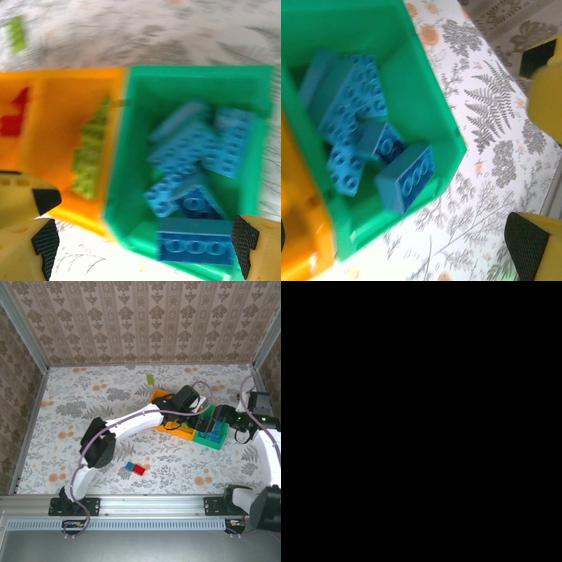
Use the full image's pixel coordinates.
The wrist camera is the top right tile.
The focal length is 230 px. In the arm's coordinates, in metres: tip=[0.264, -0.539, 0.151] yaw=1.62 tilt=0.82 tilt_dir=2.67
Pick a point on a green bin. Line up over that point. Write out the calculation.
Green bin: at (428, 76)
Going straight down, the gripper lands at: (353, 215)
Gap right in the image: about 0.059 m
Gap up in the image: about 0.104 m
Image right, in the arm's axes = (cos(yaw), sin(yaw)) = (cos(1.62), sin(1.62)) = (-0.049, 0.999)
Image up, in the arm's axes = (-sin(yaw), cos(yaw)) = (-0.999, -0.049)
Move = gap right * image right + gap up * image up = 0.059 * (-0.049, 0.999) + 0.104 * (-0.999, -0.049) = (-0.107, 0.054) m
Target = tip + move = (0.264, -0.539) + (-0.107, 0.054) = (0.157, -0.485) m
Distance to move = sqrt((-0.107)^2 + 0.054^2) = 0.120 m
Lined up already (within 0.02 m)? 0.120 >= 0.02, so no
